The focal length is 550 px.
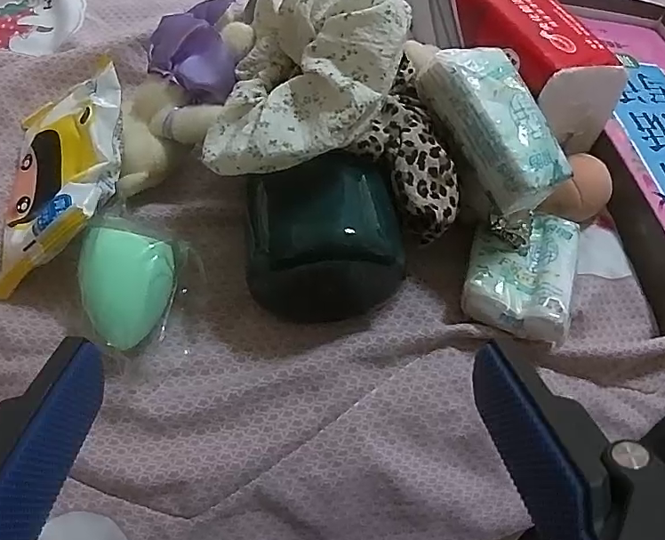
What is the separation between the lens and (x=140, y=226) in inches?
9.74

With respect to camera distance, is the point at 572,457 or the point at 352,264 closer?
the point at 572,457

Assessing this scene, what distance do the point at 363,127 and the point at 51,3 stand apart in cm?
28.2

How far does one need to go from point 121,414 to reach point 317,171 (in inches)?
4.95

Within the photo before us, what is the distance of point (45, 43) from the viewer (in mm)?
299

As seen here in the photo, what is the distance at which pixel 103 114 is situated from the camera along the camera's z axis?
22.8 centimetres

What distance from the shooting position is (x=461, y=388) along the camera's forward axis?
24.0 centimetres

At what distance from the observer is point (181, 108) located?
23.6 cm

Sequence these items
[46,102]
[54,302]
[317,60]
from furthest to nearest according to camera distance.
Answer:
[46,102] > [54,302] > [317,60]

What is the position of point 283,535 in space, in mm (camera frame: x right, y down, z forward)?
(-19, 114, 213)

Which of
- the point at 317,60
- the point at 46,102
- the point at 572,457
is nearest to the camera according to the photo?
the point at 572,457

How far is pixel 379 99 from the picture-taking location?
18.4cm

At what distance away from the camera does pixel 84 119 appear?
225mm

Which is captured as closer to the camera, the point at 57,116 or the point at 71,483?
the point at 71,483

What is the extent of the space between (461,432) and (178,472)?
0.123 m

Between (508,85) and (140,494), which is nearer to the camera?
(140,494)

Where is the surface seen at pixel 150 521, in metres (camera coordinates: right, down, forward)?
(-0.071, 0.104, 0.197)

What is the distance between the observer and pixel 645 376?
0.266 metres

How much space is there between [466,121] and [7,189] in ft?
0.741

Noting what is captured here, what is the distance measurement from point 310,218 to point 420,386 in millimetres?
90

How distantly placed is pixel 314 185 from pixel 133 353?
0.335 feet

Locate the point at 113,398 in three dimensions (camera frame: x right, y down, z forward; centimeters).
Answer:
(-8.7, 5.4, 20.5)

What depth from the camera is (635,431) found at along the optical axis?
25.3 cm
